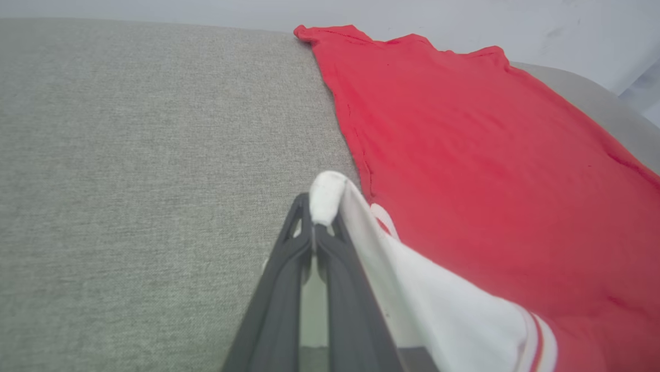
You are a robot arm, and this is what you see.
i need the depth for the garment at column 498, row 157
I need it in m. Tell me briefly.
Close to 0.236 m.
i need the depth for the spot at column 131, row 23
I need it in m. Tell me briefly.
Close to 0.287 m.
i need the depth for the spot at column 112, row 136
I need it in m. Tell me briefly.
Close to 0.170 m.
i need the depth for the spot at column 543, row 282
I need it in m. Tell me briefly.
Close to 0.169 m.
i need the depth for the spot at column 478, row 247
I need it in m. Tell me briefly.
Close to 0.175 m.
i need the depth for the spot at column 284, row 22
I need it in m. Tell me briefly.
Close to 0.479 m.
For this image, determine the depth of the spot at column 284, row 36. I need it in m. Answer in a sentence.
Its depth is about 0.322 m.
Length of the straight line joining the spot at column 478, row 247 and the garment at column 498, row 157, in m? Answer in a sentence.
I'd say 0.102 m.
